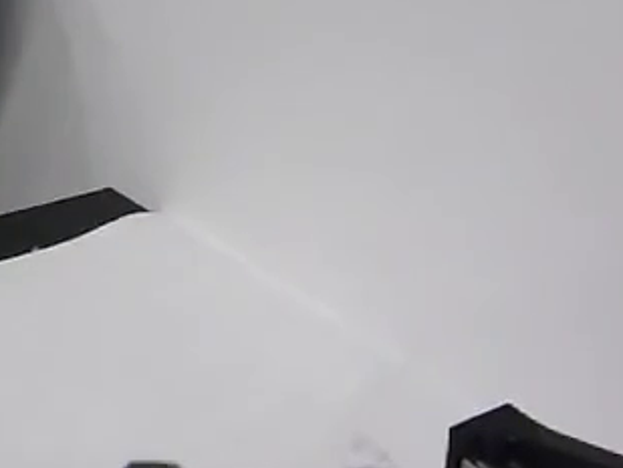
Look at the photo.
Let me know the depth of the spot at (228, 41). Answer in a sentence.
From the viewpoint of this photo, the spot at (228, 41) is 85.8 cm away.

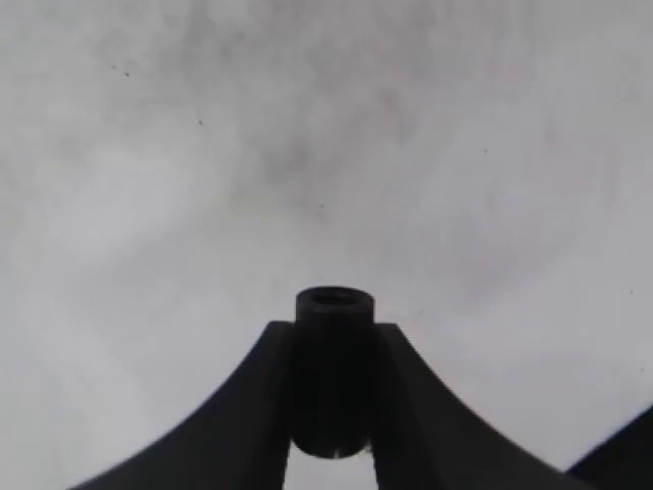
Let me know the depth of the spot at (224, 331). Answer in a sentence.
From the viewpoint of this photo, the spot at (224, 331) is 20.3 cm away.

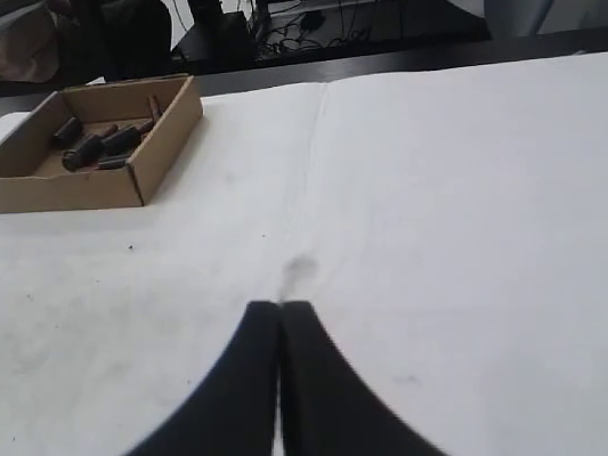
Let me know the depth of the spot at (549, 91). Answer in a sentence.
From the viewpoint of this photo, the spot at (549, 91) is 46.7 cm away.

